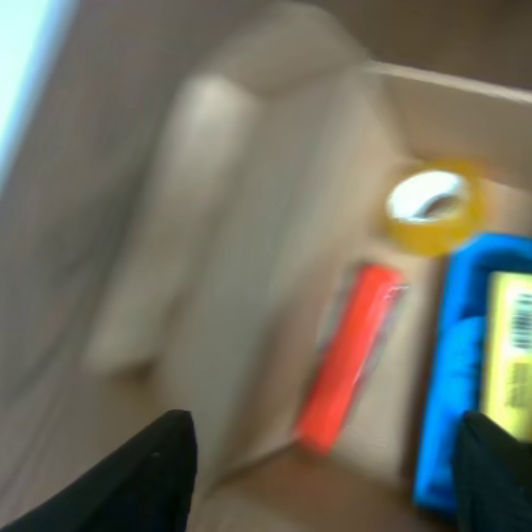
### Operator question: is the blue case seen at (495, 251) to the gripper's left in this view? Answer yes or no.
No

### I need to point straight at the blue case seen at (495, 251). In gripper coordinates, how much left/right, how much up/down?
Right by 0.095m, down by 0.034m

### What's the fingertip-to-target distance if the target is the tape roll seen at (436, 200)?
0.184m

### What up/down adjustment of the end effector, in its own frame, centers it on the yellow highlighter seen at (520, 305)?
Down by 0.041m

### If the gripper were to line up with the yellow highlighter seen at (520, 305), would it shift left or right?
Right

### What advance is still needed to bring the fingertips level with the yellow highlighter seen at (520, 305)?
0.121m

